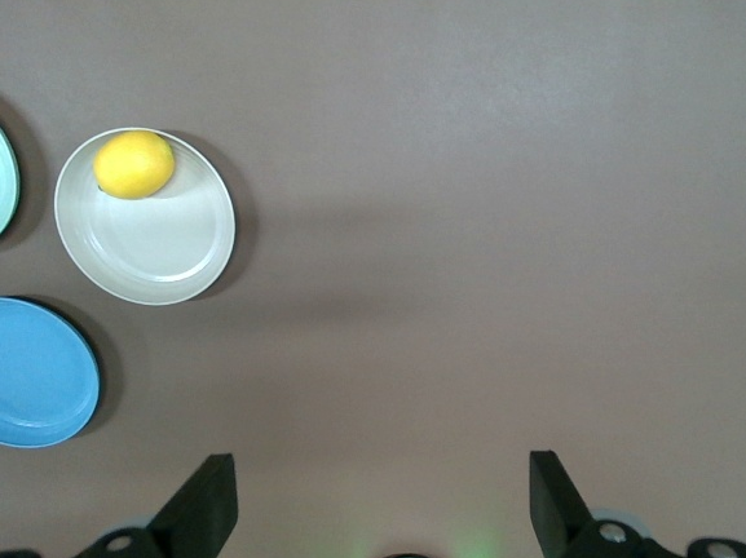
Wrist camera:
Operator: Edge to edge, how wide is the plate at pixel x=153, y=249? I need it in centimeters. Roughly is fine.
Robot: roughly 20 cm
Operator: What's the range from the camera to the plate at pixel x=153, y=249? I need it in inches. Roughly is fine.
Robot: Estimated at 23 in.
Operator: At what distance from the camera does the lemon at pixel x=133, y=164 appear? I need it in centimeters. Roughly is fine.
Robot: Close to 50 cm.
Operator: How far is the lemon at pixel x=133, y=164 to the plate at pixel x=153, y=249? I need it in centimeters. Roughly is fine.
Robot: My estimate is 11 cm.
